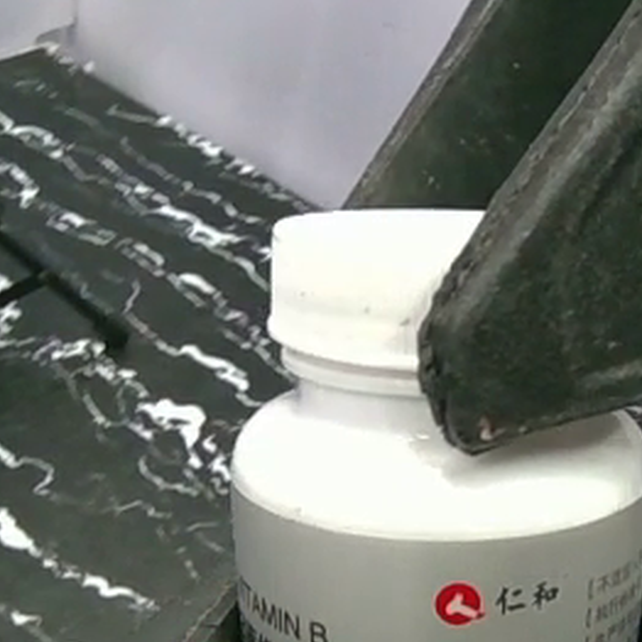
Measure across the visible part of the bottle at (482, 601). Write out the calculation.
True size ~ 4.6 cm
Edge pixels: (241, 601), (640, 601)
Apparent size = 640 - 241 = 399 px
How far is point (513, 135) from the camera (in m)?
0.13
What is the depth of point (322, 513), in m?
0.10
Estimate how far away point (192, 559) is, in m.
0.53
